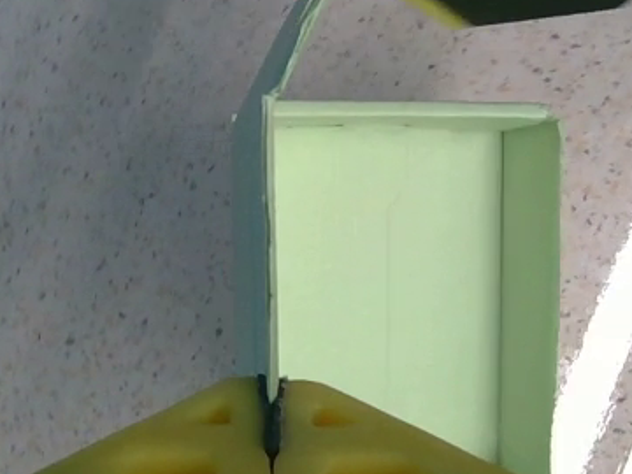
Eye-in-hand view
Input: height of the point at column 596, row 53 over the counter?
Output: 0.0 cm.
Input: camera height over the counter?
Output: 32.6 cm.
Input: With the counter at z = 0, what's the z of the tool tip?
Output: 23.1 cm.
